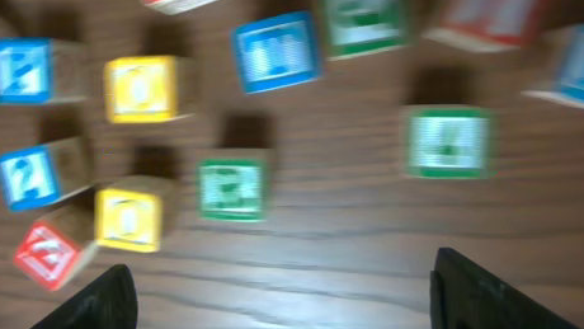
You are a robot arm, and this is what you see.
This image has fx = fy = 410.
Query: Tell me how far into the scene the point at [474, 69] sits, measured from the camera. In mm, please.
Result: About 200 millimetres
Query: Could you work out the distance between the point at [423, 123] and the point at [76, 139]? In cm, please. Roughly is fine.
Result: About 18 centimetres
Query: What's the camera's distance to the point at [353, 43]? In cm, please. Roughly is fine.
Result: About 17 centimetres
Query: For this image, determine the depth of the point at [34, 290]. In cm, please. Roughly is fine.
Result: About 25 centimetres
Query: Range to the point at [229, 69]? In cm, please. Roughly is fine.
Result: About 21 centimetres
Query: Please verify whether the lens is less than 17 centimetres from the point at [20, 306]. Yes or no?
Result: No
